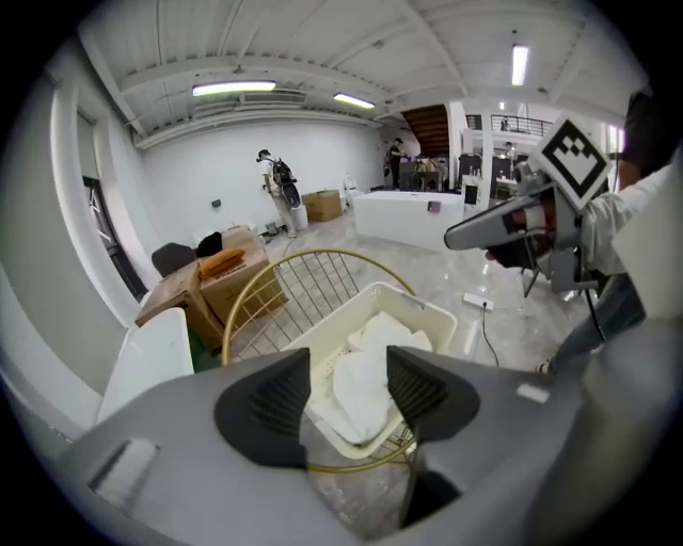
the surface at (441,189) compared to the towel at (390,334), nearer: The towel at (390,334)
depth excess of the surface at (419,223) over the surface at (229,246): 0.5 m
depth margin the surface at (347,242) over the surface at (232,231): 0.9 m
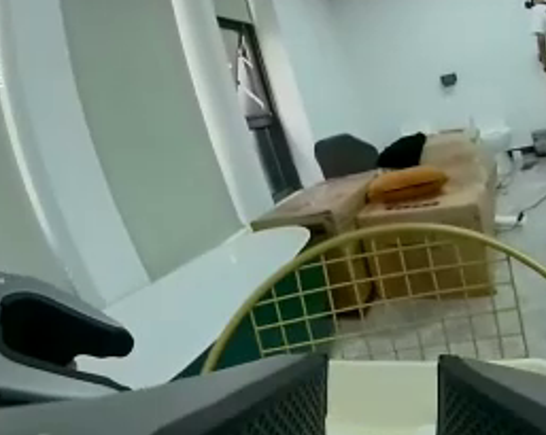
the surface at (419,56) compared to the surface at (251,24), nearer: The surface at (251,24)
depth excess of the surface at (249,58) over the surface at (300,329): 1.2 m
depth margin the surface at (527,60) over the surface at (179,209): 0.7 m
